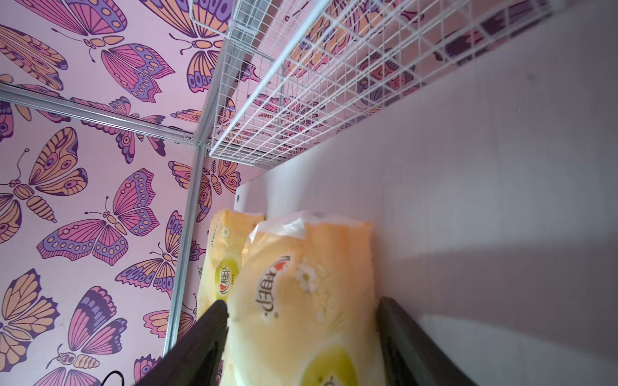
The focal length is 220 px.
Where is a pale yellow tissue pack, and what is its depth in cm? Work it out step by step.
Position in the image: (232, 225)
Edges: (197, 308), (240, 212)
Span in the image = sqrt((240 - 197)^2 + (308 - 212)^2) = 105 px
True span ≈ 10.0 cm
Distance = focal length * true span / span in the image = 220 * 10.0 / 105 = 21.0 cm
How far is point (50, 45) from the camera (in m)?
0.386
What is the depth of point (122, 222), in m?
0.633
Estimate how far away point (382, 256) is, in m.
0.106
